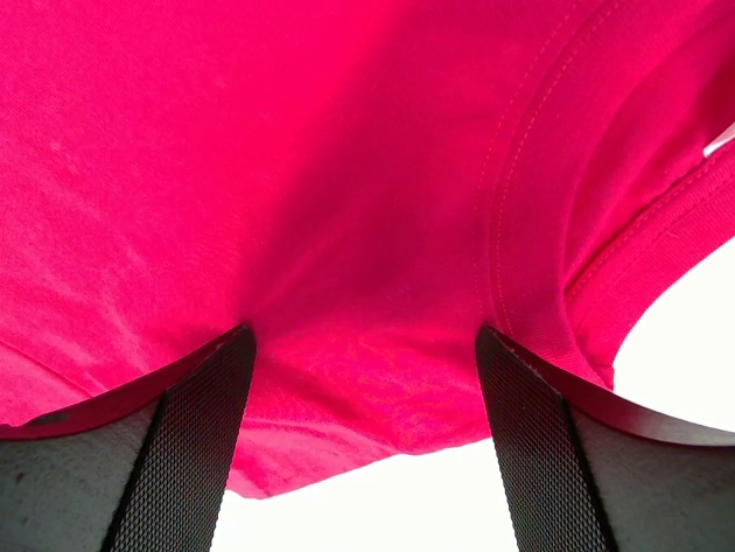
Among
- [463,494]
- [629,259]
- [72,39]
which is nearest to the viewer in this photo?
[72,39]

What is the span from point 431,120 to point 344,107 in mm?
22

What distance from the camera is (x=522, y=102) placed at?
112 millimetres

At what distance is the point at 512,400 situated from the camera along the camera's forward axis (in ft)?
0.367

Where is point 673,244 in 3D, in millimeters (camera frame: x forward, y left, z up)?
(133, -90, 9)

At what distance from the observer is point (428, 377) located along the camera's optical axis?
6.13 inches

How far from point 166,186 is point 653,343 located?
0.165 meters

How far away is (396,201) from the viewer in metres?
0.125

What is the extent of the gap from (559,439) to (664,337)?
0.327 feet

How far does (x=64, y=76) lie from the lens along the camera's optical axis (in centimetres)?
10.6

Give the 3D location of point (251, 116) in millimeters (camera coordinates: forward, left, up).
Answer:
(112, 29, 39)

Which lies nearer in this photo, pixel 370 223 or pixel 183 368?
pixel 183 368

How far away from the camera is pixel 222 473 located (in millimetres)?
118

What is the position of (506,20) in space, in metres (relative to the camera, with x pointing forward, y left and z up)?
(0.103, -0.032, 0.058)

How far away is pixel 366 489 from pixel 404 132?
6.06 inches

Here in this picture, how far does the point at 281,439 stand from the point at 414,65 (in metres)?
0.135

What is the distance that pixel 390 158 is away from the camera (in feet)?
0.389

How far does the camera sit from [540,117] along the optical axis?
4.51 inches

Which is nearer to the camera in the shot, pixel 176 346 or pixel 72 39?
pixel 72 39

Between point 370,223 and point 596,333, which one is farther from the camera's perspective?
point 596,333

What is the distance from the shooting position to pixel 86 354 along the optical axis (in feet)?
0.493

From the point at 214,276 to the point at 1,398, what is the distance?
0.324ft

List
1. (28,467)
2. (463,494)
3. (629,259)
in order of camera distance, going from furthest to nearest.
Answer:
(463,494), (629,259), (28,467)
